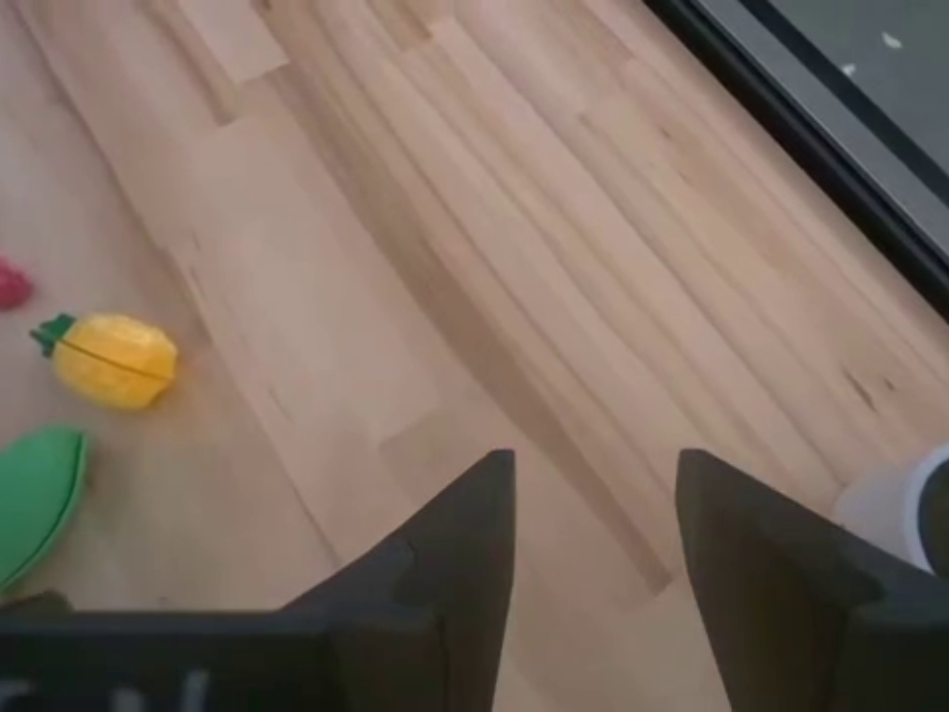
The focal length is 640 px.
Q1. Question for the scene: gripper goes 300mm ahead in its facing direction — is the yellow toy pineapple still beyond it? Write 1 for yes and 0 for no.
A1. 0

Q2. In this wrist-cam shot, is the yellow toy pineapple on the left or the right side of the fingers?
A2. Left.

